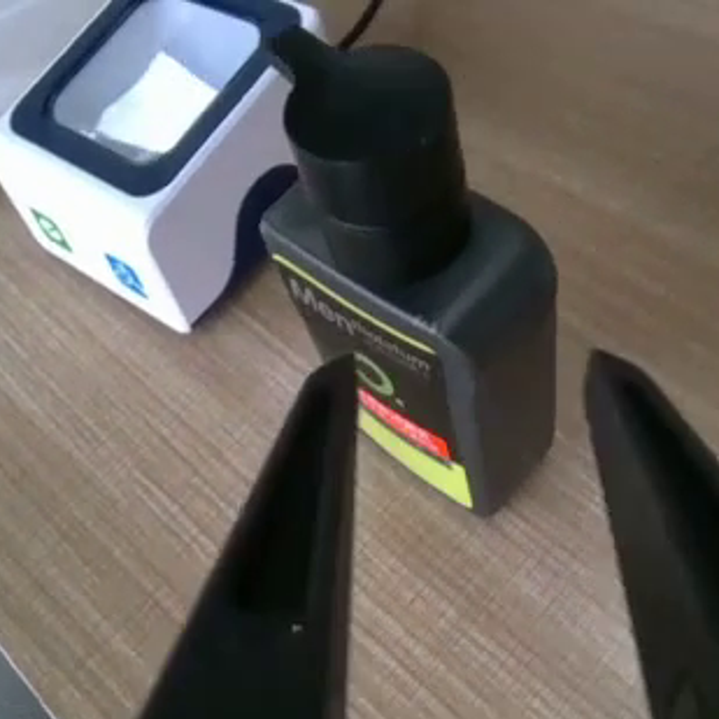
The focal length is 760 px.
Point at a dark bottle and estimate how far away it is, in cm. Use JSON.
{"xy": [417, 268], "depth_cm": 15.5}
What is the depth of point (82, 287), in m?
0.307
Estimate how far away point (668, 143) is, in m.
0.297
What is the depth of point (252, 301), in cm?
29.1
